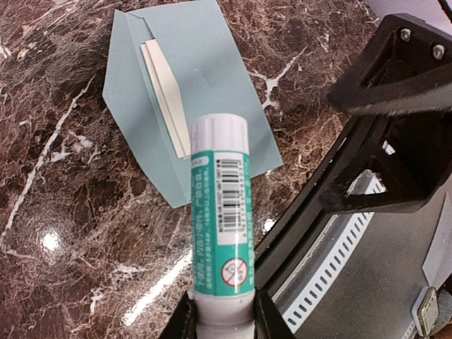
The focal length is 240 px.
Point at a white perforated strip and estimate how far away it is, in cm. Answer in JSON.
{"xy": [339, 261], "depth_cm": 27.7}
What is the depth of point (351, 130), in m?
0.308
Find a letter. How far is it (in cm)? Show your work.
Position in the image: (166, 92)
Endpoints: (157, 102), (180, 95)
Apparent size = √((180 − 157)² + (102 − 95)²) = 24 px
Real size ≈ 2.3 cm
Depth = focal length × real size ÷ apparent size = 240 × 2.3 ÷ 24 = 23.0 cm
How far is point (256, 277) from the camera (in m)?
0.241
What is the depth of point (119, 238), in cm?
20.3
